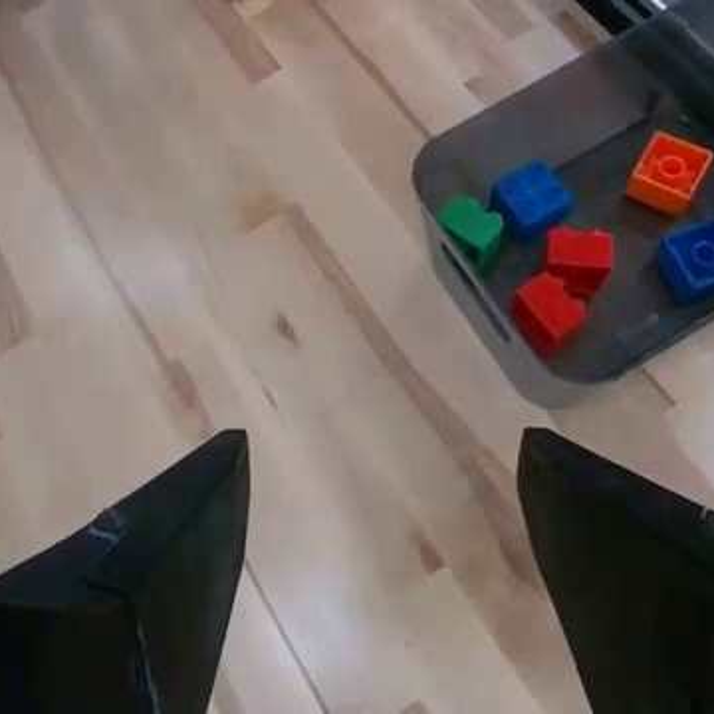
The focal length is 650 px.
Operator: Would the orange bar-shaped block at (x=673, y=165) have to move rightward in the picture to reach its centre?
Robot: No
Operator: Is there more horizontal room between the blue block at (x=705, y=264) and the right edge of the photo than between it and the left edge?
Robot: No
